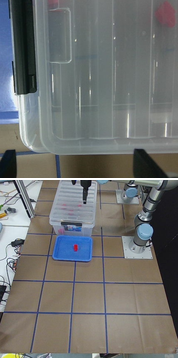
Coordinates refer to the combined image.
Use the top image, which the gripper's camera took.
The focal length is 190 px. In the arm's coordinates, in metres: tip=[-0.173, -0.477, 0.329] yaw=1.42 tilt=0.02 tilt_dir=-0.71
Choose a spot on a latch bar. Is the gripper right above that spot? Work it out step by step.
Latch bar: at (24, 40)
Going straight down, the gripper lands at: (67, 89)
Error right in the picture ≈ -0.071 m
Error up in the picture ≈ 0.108 m
Picture right, in the arm's axes = (cos(yaw), sin(yaw)) = (cos(1.42), sin(1.42)) = (0.150, 0.989)
Picture up, in the arm's axes = (-sin(yaw), cos(yaw)) = (-0.989, 0.150)
Move = error right × picture right + error up × picture up = -0.071 × (0.150, 0.989) + 0.108 × (-0.989, 0.150) = (-0.117, -0.054) m
Goal = tip + move = (-0.173, -0.477) + (-0.117, -0.054) = (-0.290, -0.531) m
Distance to move = √((-0.117)² + (-0.054)²) = 0.129 m
Lined up (within 0.02 m)? 0.129 ≥ 0.02, so no
